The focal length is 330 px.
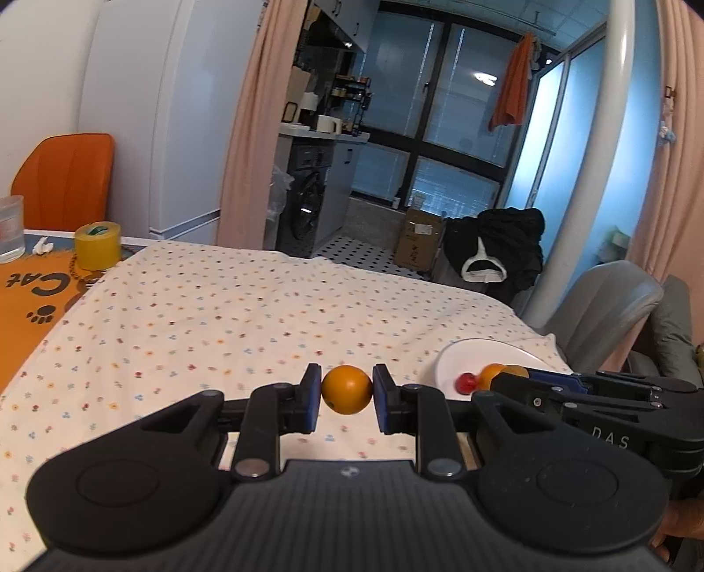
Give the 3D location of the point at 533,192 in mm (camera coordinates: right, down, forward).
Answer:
(1126, -626, 1696)

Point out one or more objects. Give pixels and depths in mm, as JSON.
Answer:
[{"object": "grey chair", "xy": [607, 304], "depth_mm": 911}, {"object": "plate", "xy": [467, 354], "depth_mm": 368}, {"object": "small orange fruit", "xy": [346, 388], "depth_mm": 129}]

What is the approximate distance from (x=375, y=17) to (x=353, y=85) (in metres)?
0.774

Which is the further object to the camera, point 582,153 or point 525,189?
point 525,189

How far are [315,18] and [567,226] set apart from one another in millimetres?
1588

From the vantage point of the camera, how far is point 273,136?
117.6cm

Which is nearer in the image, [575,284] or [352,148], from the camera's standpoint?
[575,284]

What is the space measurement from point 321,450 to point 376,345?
0.566 ft

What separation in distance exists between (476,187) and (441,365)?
8.737 ft

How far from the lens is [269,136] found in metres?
1.162

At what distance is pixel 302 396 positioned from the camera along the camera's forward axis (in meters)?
0.108

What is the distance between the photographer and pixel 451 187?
2.652 meters

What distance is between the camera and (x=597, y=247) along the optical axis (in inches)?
42.43

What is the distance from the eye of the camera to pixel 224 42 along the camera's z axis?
75.8 cm

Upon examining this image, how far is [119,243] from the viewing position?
40.9 centimetres

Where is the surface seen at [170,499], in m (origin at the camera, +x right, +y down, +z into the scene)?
(-0.032, 0.037, 0.045)

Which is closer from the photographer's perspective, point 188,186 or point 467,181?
point 188,186

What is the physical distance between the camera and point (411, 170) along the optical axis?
2679 mm
